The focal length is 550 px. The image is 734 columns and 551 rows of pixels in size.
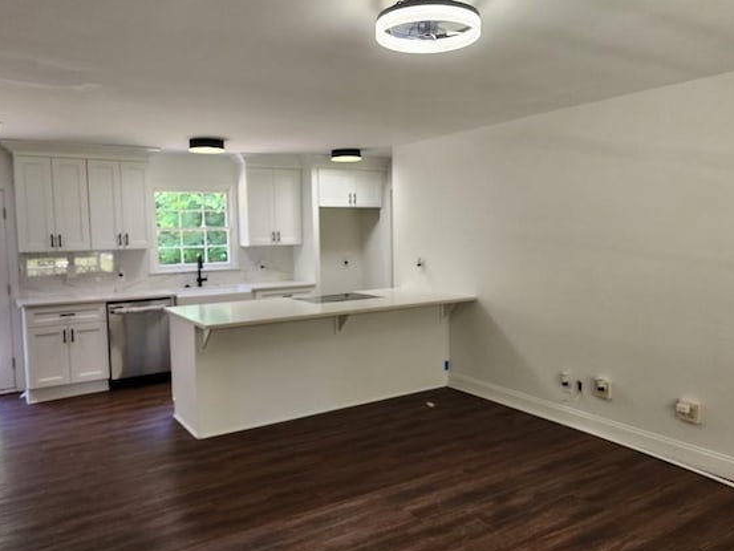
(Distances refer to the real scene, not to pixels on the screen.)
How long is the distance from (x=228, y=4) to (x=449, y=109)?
2.11m

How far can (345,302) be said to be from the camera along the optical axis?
14.4ft

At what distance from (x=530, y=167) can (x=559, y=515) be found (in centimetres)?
242

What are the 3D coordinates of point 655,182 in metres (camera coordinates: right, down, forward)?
(1.73, -0.56, 3.32)

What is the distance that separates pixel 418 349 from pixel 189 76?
9.82 ft

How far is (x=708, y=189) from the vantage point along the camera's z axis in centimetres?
308

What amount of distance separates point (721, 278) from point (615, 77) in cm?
124

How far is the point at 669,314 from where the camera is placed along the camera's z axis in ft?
10.8

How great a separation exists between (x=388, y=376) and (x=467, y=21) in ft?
10.7

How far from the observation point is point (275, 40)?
226cm

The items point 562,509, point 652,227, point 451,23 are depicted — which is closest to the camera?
point 451,23

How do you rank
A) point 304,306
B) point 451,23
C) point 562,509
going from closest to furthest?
point 451,23
point 562,509
point 304,306

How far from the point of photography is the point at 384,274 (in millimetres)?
6728

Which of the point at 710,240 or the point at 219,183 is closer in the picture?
the point at 710,240

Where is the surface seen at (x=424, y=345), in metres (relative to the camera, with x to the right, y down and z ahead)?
(0.50, 0.62, 4.85)

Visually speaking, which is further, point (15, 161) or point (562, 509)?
point (15, 161)

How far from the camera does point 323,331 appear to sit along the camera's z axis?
14.0ft

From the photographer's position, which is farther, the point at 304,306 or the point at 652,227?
the point at 304,306

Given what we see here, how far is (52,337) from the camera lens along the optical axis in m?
4.76

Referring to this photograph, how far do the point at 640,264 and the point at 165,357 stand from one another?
4.22 meters

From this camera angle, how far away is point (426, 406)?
443 cm

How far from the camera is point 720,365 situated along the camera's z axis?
3.10m

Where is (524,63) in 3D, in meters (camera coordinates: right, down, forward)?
(0.77, -1.04, 2.67)
